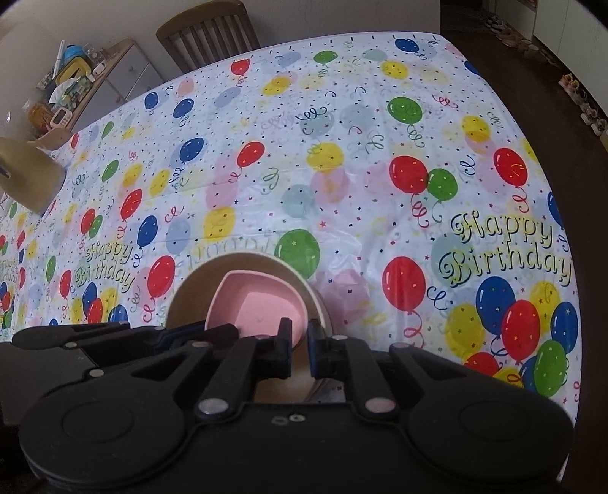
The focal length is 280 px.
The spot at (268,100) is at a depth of 36.2 cm.
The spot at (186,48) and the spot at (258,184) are 110.2 cm apart.
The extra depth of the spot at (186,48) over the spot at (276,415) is 84.3 cm.
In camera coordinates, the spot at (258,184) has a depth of 30.8 cm.
